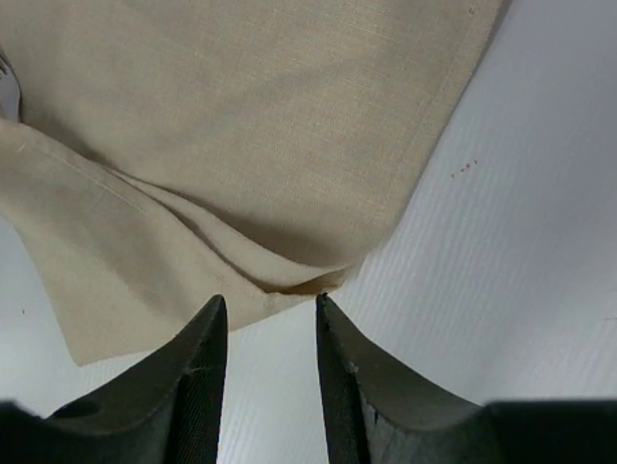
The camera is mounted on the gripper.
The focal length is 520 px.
How far does the point at (358, 40) lie from the point of view of this shot? No need to be exact. -> approx. 26 cm
quick check: the point at (325, 360) or the point at (152, 82) closer to cam? -> the point at (325, 360)
Give the depth of the point at (461, 72) relative to the camera. No need to be exact. -> approx. 24 cm
What's the z-distance of the point at (206, 170) from the camera? No need to be exact. -> approx. 30 cm
How far does the camera sit from the point at (262, 363)? No need to be exact. -> approx. 32 cm
Find the distance between the point at (100, 43) and the camera. No need to be exact. -> approx. 31 cm
Give an estimate of the distance between the point at (206, 170) and the point at (358, 40). No need to be exact. -> approx. 11 cm
